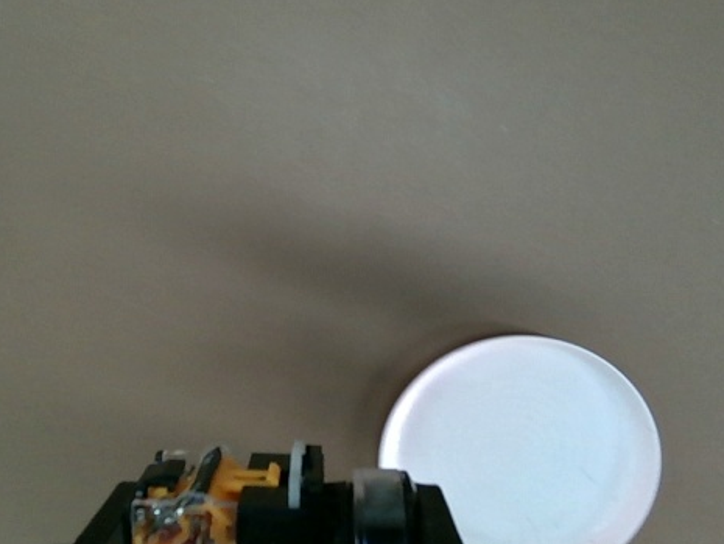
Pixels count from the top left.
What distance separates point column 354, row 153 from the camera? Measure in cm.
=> 39.4 cm
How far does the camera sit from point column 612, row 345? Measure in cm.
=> 41.1 cm
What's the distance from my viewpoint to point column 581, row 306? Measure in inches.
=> 16.0 in
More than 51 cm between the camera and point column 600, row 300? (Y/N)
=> N
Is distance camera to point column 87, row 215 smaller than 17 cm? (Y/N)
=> N
